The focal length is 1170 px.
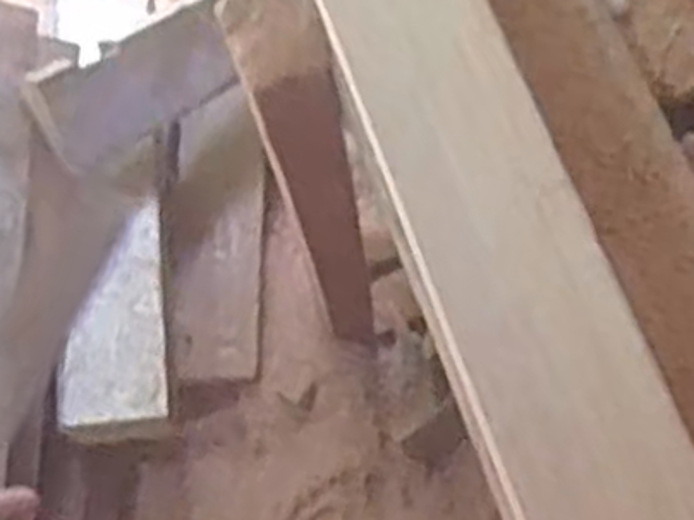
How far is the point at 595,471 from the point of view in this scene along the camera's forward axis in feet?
1.526

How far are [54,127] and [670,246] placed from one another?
835 millimetres

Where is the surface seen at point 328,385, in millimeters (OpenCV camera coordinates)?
(-16, 139, 1314)

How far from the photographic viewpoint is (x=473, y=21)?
552mm

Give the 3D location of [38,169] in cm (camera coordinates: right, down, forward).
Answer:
(-31.5, -9.6, 126.6)

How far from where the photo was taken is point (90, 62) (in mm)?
1277

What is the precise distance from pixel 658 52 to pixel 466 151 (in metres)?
0.193

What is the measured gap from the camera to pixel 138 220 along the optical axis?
50.25 inches

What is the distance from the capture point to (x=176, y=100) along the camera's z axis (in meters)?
1.343

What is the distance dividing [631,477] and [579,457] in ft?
0.073

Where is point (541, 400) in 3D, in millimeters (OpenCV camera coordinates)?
(83, 59, 486)

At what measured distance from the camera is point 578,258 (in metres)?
0.502

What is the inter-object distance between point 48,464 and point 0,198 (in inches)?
11.01

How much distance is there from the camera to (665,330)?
567 mm

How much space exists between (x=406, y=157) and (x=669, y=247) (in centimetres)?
15.1

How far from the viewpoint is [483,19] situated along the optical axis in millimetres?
551

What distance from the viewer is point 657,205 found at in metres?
0.595
